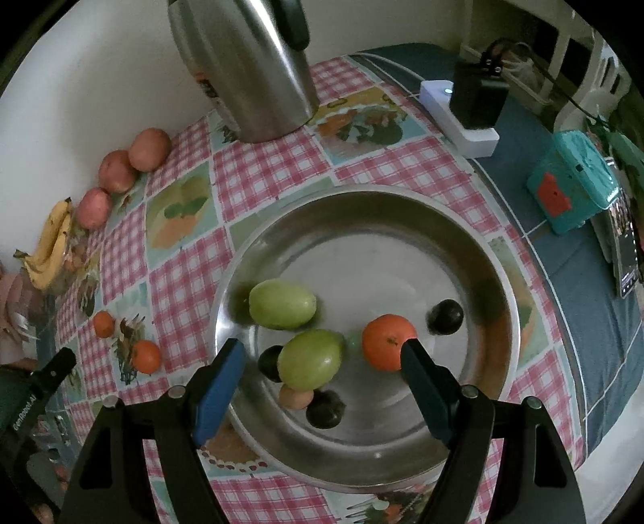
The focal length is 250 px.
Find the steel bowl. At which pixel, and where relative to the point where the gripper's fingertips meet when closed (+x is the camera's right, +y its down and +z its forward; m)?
(475, 238), offset (0.111, -0.065, 0.024)

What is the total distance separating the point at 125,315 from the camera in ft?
0.80

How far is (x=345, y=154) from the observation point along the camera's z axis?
230mm

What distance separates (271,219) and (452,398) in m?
0.17

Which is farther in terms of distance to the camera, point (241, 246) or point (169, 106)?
point (169, 106)

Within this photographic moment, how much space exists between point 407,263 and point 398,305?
3.5 centimetres

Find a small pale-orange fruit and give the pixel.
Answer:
(296, 397)

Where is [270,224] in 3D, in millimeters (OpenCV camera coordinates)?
(-40, -41, 189)

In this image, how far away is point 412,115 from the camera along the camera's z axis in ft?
0.75

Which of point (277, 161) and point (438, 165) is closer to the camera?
point (438, 165)

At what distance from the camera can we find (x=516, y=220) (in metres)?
0.18

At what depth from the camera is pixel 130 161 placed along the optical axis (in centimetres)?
27.1

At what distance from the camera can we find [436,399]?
0.227 ft

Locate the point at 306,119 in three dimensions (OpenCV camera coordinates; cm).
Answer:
(-1.7, -18.8, 25.3)

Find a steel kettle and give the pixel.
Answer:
[246, 69]

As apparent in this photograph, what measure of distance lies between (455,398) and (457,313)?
104 millimetres

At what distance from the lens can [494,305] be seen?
5.83 inches

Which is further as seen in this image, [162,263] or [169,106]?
[169,106]

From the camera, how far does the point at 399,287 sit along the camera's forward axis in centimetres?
18.9

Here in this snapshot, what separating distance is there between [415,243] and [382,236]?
1.13 inches
